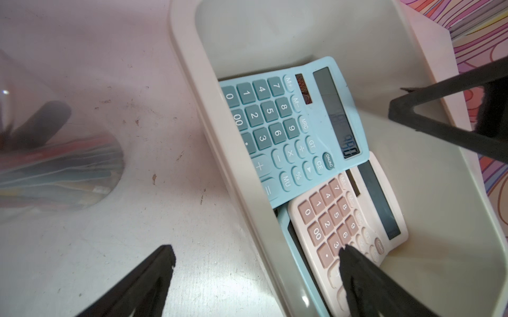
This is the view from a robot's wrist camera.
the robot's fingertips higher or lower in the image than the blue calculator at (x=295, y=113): Lower
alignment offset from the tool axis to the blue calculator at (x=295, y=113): Right: 42 mm / up: 42 mm
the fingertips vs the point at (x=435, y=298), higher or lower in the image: Higher
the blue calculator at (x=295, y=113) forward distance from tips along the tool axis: 119 mm
